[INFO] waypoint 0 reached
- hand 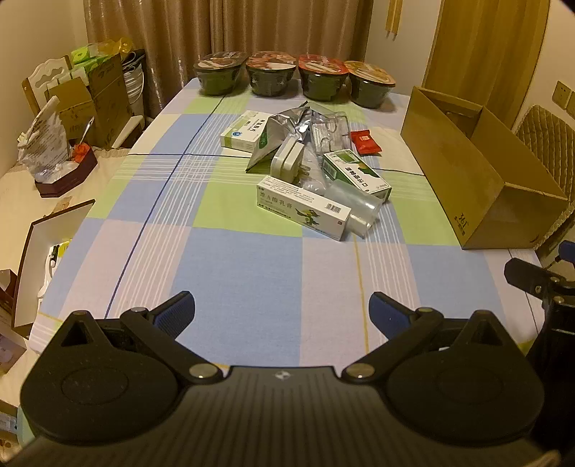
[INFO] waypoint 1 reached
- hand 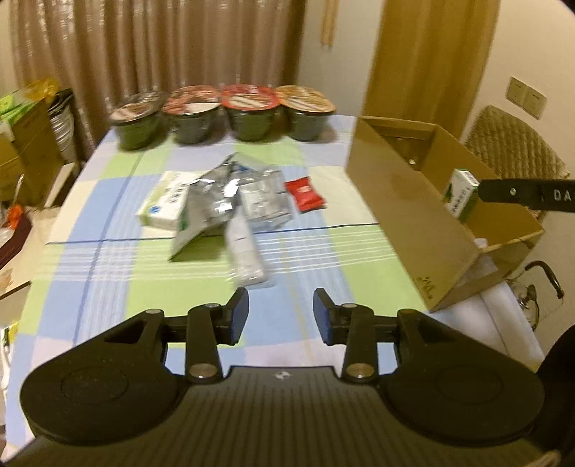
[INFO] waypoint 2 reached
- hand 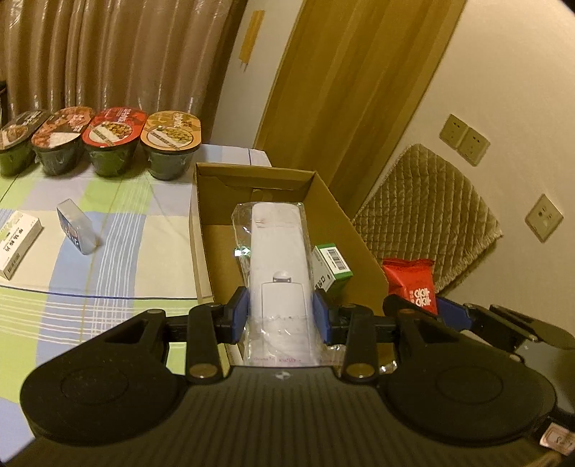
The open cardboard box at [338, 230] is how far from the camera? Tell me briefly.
About 40.6 centimetres.
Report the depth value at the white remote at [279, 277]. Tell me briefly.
Close to 16.0 centimetres.
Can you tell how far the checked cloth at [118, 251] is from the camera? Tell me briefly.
36.7 centimetres from the camera.
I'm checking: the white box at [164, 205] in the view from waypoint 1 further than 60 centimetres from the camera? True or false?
false
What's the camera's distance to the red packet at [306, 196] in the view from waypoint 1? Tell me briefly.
Maybe 44.5 centimetres.
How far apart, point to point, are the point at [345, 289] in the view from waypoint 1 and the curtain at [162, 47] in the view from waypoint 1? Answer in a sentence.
It comes to 145.0 centimetres.
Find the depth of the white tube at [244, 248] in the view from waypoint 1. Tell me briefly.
Roughly 35.5 centimetres.
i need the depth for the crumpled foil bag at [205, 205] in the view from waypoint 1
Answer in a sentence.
It's 36.9 centimetres away.
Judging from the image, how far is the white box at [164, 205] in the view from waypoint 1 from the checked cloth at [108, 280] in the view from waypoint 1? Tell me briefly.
About 14.3 centimetres.
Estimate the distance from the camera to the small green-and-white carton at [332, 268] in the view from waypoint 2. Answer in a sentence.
I'd say 32.4 centimetres.
